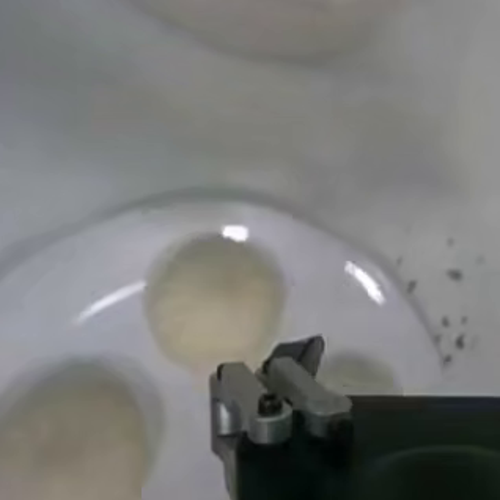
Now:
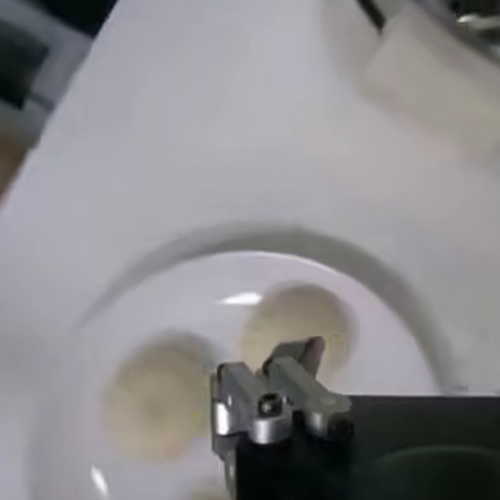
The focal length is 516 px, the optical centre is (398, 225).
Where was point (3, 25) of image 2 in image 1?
out of view
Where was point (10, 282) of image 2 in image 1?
out of view
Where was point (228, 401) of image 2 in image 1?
on the gripper
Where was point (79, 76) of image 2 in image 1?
out of view
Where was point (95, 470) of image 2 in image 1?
out of view
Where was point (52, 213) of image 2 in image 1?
out of view
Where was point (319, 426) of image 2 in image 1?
on the gripper
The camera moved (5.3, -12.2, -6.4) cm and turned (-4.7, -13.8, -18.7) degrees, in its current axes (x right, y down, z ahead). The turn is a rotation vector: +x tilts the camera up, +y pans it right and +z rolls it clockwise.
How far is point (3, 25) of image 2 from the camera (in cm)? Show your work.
Match in image 1: out of view, so can't triangulate
Depth by eye ≈ 85.0 cm
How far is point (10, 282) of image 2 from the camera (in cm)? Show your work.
Match in image 1: out of view, so can't triangulate
Depth by eye ≈ 38.4 cm
